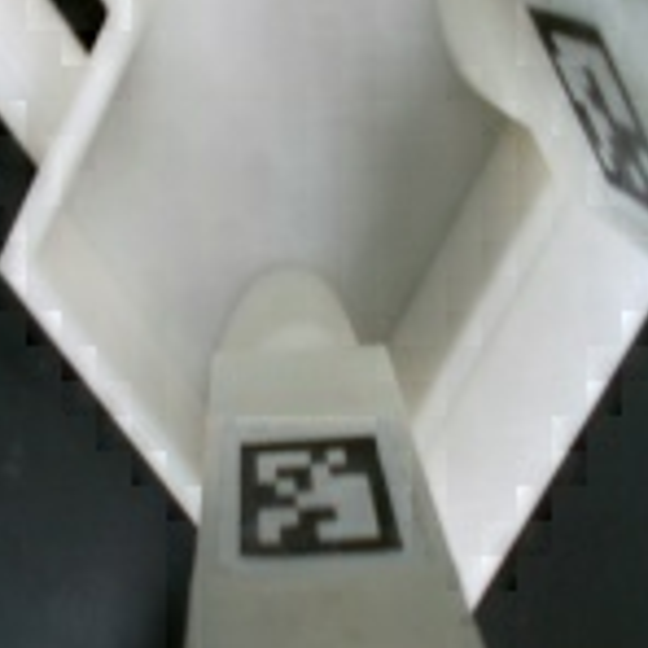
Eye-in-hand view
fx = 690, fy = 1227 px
[request] From this vantage point, how far off is point (19, 286)? I need it in inches. Return JSON.
[reply] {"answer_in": 5}
[request] Estimate depth: point (172, 85). I need it in inches. Return JSON.
[reply] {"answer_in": 5}
[request] Report the depth value at point (120, 146). I need it in inches. Return JSON.
[reply] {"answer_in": 5}
[request] Depth to point (426, 76), please. I need it in inches. Return JSON.
[reply] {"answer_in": 6}
